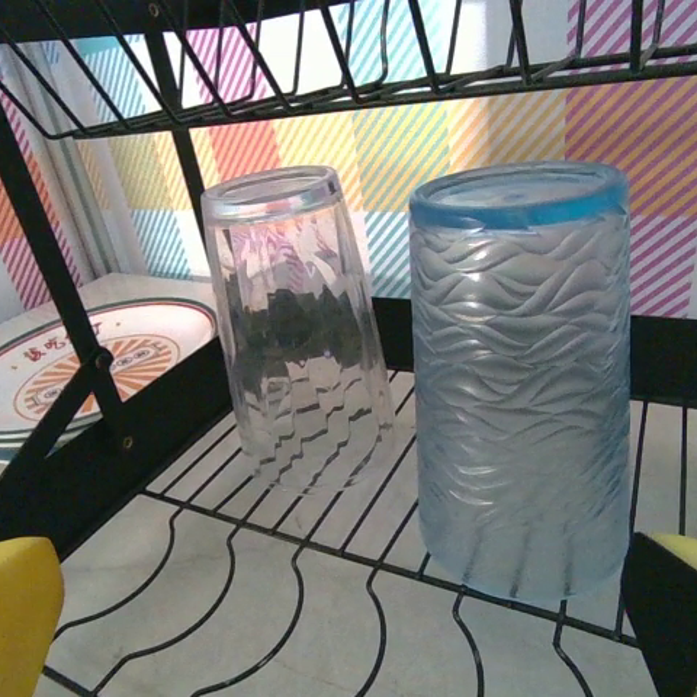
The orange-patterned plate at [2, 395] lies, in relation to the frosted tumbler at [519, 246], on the left side of it in the image.
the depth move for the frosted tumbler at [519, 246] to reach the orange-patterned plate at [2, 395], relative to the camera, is farther
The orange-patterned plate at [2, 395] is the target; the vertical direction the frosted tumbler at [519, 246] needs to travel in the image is down.
